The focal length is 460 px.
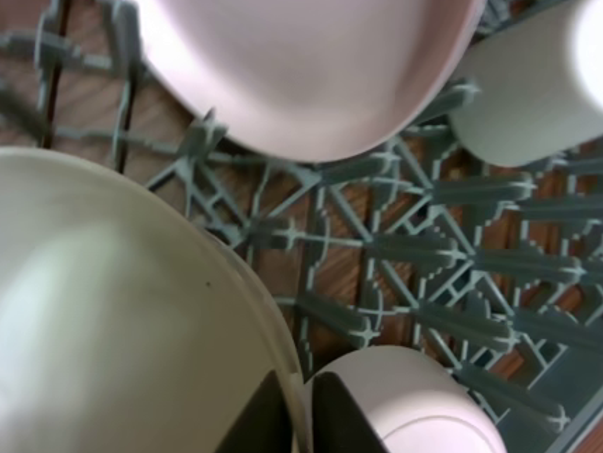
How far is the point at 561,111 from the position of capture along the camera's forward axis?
197 mm

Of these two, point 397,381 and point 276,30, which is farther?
point 397,381

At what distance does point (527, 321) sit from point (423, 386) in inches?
4.96

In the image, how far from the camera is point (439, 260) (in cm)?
20.9

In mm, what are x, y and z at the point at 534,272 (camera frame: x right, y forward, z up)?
(127, 247, -25)

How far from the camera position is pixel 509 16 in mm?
310

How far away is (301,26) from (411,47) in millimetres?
46

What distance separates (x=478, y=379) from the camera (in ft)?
0.90

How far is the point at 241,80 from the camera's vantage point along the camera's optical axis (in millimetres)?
203

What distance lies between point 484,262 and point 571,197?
6.8 centimetres

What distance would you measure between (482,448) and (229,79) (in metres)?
0.20

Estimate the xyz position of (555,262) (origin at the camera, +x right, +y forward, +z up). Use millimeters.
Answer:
(130, 232, -18)

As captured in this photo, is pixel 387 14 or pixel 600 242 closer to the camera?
pixel 387 14

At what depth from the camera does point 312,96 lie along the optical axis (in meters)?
0.18

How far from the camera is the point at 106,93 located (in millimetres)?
233

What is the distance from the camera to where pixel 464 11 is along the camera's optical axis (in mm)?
122

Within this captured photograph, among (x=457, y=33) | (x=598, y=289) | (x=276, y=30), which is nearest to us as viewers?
(x=457, y=33)

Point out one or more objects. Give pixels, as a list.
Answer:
- white bowl [38, 331]
